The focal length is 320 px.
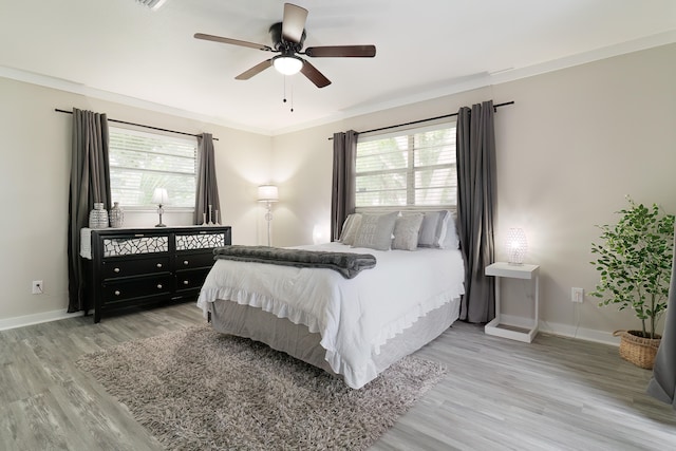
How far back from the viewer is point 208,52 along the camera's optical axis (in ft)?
9.69

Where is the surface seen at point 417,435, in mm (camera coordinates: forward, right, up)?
(1663, 410, -1081)

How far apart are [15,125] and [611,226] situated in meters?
5.87

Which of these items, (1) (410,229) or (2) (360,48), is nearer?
(2) (360,48)

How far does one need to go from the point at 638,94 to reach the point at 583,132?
45 cm

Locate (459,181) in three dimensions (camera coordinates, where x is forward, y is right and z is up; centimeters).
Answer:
(359, 136, 49)

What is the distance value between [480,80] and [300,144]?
9.36ft

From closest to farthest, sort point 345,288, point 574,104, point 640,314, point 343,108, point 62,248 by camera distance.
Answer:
point 345,288 → point 640,314 → point 574,104 → point 62,248 → point 343,108

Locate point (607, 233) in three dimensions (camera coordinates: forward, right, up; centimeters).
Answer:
(258, 215, -7)

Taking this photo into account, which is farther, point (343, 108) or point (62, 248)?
point (343, 108)

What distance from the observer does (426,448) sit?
1.57 m

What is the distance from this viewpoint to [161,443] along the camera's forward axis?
5.26 ft

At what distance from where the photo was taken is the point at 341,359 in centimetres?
196

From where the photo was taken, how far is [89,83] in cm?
366

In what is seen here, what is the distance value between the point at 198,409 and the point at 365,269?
1.30 m

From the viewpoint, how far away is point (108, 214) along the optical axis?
149 inches

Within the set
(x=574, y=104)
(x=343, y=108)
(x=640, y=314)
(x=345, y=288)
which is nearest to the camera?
(x=345, y=288)

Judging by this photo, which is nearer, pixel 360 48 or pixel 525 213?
pixel 360 48

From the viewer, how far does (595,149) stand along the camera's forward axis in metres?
2.92

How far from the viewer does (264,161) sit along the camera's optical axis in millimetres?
5715

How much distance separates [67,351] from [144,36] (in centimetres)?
271

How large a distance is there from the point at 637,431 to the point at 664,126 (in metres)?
2.37

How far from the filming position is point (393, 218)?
3.50m
